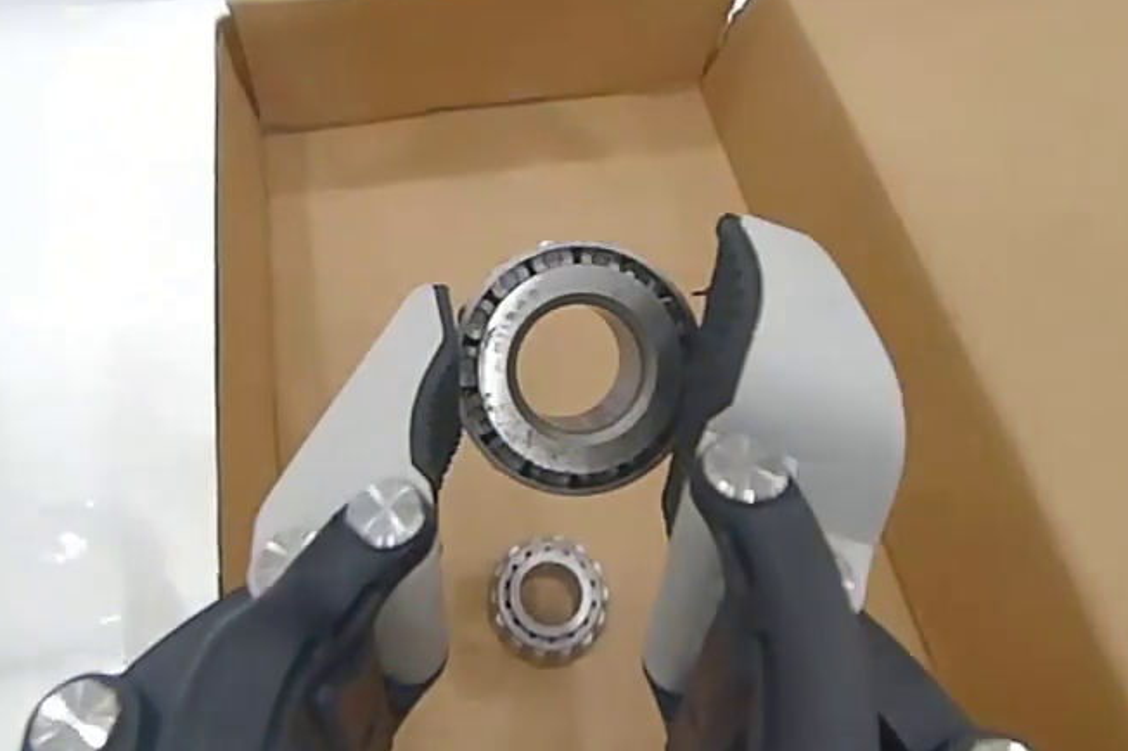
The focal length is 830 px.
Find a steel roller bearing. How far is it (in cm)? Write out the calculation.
Position in the image: (583, 454)
Endpoints: (549, 490), (591, 243)
Size in the image = √((591 − 549)² + (490 − 243)²) = 251 px
Physical size ≈ 3.8 cm
Distance = focal length × physical size / size in the image = 830 × 3.8 / 251 = 12.6 cm
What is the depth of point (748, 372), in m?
0.096
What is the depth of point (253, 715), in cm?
6.8
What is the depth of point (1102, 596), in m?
0.203
